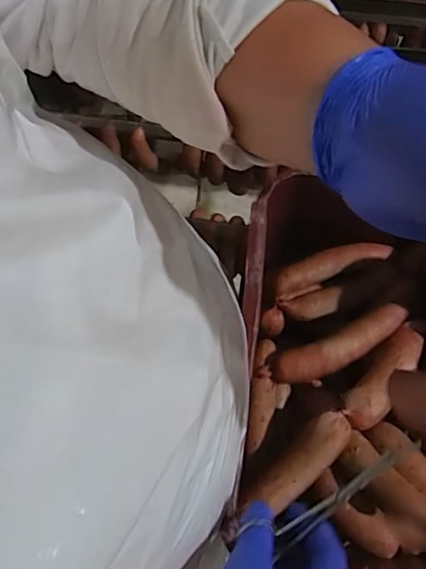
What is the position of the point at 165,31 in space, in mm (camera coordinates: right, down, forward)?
(-22, -117, 242)

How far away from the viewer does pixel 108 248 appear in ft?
0.864

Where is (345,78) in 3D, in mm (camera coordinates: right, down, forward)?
(52, -81, 206)

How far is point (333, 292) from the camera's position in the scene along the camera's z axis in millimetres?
608

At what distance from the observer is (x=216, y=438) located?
13.00 inches

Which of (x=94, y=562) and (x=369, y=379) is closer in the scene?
(x=94, y=562)

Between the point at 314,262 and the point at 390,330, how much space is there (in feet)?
0.394

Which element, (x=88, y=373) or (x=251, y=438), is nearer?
(x=88, y=373)

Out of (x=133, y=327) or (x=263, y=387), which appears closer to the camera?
(x=133, y=327)

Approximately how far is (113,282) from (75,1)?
0.144 m

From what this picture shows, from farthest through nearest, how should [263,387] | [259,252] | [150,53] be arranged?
[263,387] → [259,252] → [150,53]

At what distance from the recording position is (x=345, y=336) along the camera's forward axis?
0.528m

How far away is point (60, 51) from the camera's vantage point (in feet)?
1.008

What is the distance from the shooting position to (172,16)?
0.239m

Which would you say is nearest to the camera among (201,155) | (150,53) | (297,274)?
(150,53)

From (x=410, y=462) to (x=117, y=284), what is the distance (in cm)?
34.1

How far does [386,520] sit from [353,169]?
0.371 metres

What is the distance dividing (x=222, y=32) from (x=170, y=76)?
0.034 m

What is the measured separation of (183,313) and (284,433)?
26.5 cm

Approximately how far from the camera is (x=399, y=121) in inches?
7.62

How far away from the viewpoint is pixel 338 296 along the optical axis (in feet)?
1.987

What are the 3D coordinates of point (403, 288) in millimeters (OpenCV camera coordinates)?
(213, 4, 597)

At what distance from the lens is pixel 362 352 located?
529 mm
